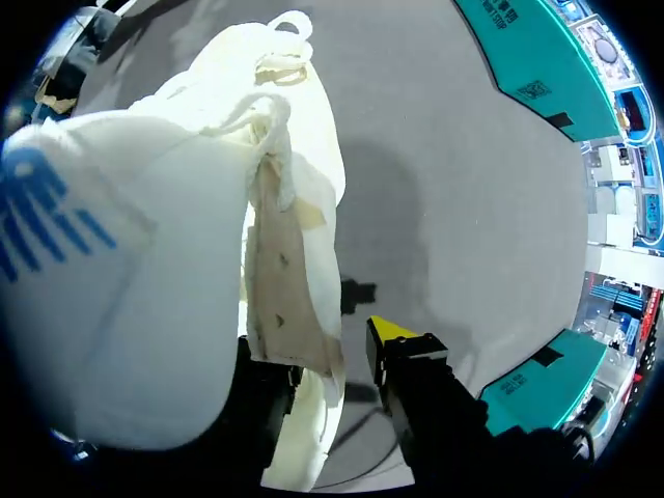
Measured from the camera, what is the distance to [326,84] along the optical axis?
0.148m

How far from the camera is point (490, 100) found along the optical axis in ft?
0.558

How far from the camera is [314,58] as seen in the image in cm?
14.3

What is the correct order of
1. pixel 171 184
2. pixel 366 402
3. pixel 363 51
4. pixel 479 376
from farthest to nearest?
1. pixel 479 376
2. pixel 366 402
3. pixel 363 51
4. pixel 171 184

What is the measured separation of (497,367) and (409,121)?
0.326 m

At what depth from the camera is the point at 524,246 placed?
0.191 metres

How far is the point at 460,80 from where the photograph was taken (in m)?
0.163

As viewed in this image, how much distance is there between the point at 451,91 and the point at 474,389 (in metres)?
0.364

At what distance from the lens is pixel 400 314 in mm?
173

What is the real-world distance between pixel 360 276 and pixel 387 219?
0.157 ft

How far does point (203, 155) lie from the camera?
13.3 cm

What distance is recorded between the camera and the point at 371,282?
167 mm

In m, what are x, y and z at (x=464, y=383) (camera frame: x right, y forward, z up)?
(0.160, 0.197, -0.181)

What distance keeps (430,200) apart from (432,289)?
76mm

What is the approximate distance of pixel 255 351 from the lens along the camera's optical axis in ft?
0.226

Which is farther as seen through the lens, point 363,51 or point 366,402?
point 366,402

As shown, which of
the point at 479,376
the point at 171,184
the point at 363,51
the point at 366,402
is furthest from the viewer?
the point at 479,376

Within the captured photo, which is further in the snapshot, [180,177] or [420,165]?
[420,165]

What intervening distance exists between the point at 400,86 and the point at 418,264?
0.157m

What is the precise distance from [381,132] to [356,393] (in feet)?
0.774

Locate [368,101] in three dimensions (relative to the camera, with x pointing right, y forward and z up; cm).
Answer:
(2.6, 15.4, 11.3)

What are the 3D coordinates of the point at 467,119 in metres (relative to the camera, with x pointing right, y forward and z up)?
(0.130, 0.167, 0.119)
